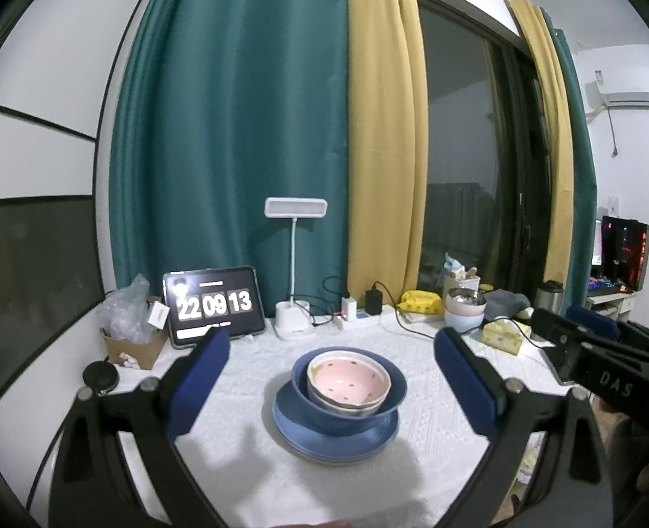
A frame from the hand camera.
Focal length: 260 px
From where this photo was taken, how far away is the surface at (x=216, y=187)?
59.9 centimetres
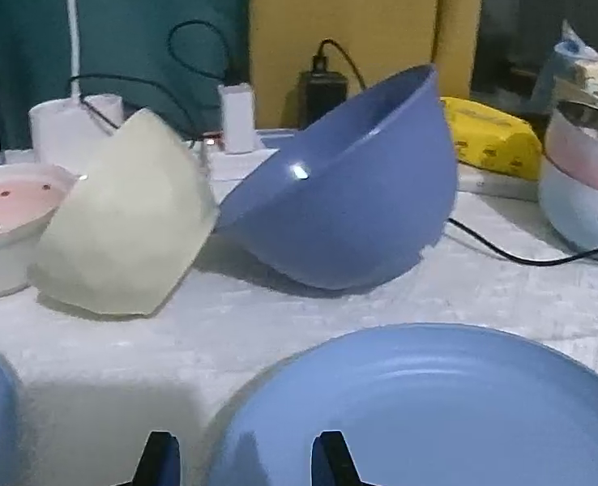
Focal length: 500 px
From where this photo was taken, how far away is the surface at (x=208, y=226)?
24.8 centimetres
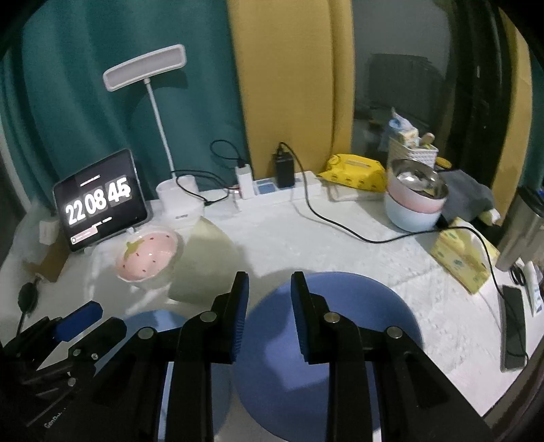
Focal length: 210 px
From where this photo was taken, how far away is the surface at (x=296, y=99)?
34.5 centimetres
